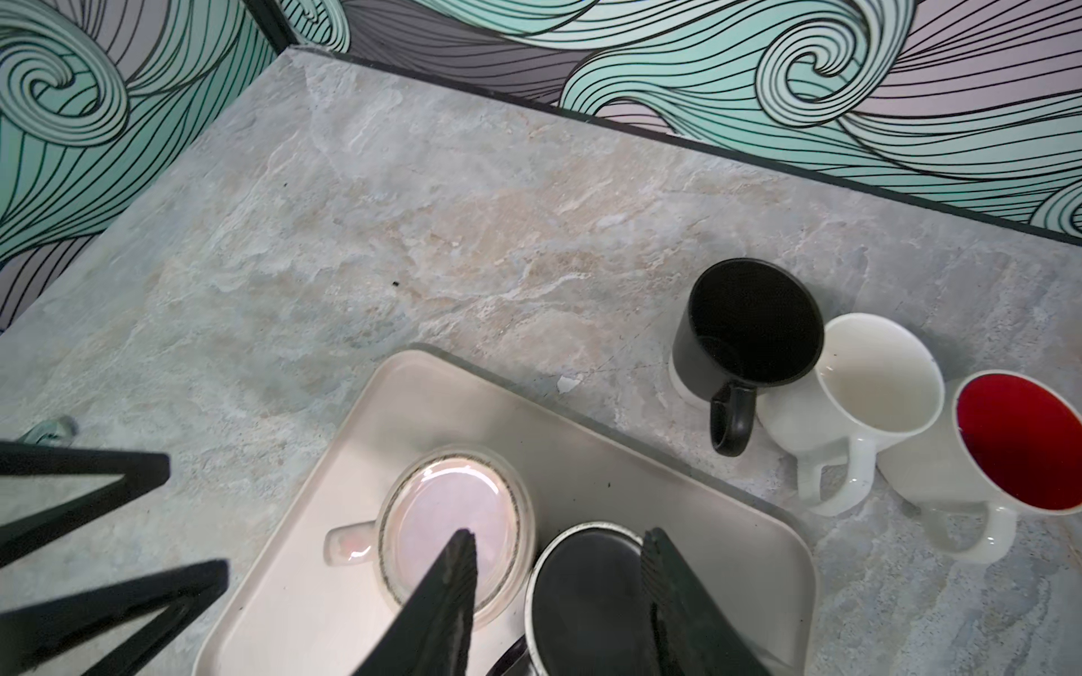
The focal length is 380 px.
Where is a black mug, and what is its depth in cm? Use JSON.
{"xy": [749, 334], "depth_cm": 31.6}
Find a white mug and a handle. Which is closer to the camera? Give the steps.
White mug: pixel (892, 378), depth ≈ 28.3 cm
Handle: pixel (734, 400), depth ≈ 25.3 cm
Depths: 25.3 < 28.3
Closer to the camera: handle
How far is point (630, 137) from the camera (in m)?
0.477
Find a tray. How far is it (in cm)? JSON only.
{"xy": [306, 618], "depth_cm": 27.5}
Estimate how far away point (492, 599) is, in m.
0.186
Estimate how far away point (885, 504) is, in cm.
30.5
